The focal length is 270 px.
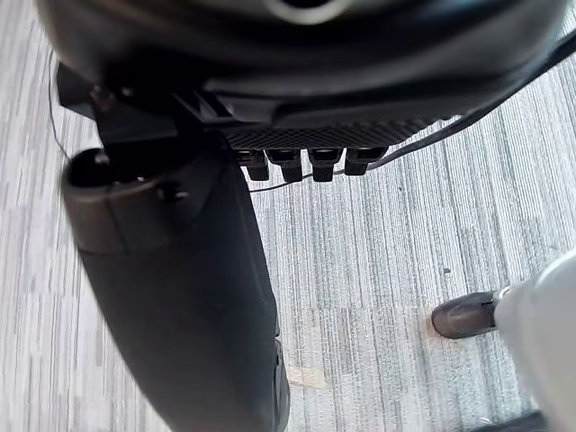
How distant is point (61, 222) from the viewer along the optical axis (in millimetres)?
1055

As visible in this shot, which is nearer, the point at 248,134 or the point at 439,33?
the point at 439,33

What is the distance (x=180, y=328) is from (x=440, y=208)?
1.988 ft

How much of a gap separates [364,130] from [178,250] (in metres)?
0.05

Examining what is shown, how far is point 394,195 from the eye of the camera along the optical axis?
592mm

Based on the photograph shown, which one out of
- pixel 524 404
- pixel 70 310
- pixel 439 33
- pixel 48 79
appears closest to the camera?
pixel 439 33

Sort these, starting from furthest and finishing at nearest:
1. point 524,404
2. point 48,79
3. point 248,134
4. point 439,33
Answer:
point 48,79 → point 524,404 → point 248,134 → point 439,33

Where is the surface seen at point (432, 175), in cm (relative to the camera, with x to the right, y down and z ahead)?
(29.2, -9.5, 57.6)

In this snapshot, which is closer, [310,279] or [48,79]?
[310,279]

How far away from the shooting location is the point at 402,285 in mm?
559

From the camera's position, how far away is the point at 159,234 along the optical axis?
42 millimetres

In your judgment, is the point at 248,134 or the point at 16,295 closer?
the point at 248,134

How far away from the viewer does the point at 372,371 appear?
552mm

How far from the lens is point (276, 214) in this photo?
2.217 feet

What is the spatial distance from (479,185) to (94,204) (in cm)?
65.1

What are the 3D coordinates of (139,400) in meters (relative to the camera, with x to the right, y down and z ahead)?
(-0.437, 0.509, 0.759)

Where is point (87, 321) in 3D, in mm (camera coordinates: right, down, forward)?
(-691, 341, 903)

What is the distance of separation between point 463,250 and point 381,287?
17.4cm

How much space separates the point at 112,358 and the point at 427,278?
926mm

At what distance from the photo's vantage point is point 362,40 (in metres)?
0.04

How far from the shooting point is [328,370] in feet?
1.91

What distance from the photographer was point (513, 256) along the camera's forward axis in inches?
20.15

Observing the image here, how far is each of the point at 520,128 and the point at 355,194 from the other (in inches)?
13.68
